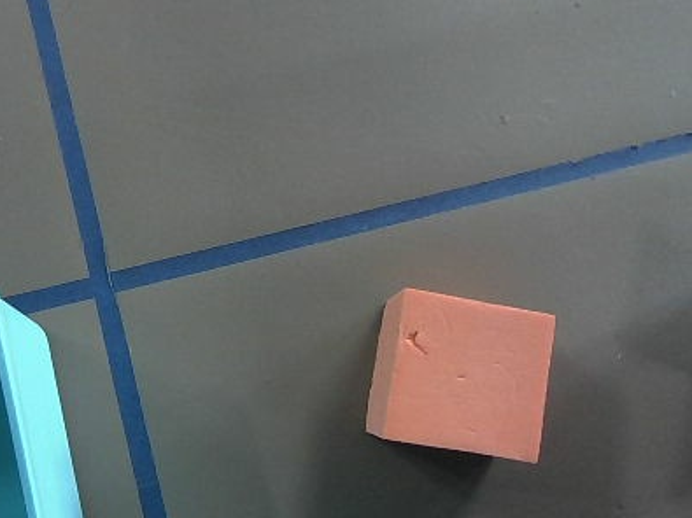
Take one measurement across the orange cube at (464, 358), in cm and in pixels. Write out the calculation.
True size ≈ 5.9 cm
Endpoints: (450, 449), (473, 302)
Apparent size = √((473 - 450)² + (449 - 302)²) = 149 px
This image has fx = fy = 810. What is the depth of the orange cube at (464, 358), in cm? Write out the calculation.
Distance = focal length · true size / apparent size = 810 · 5.9 / 149 = 32.1 cm
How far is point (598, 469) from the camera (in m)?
0.383
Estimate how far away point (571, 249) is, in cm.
39.6
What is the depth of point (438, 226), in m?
0.393
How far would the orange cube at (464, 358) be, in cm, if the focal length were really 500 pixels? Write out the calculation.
Distance = focal length · true size / apparent size = 500 · 5.9 / 149 = 19.8 cm
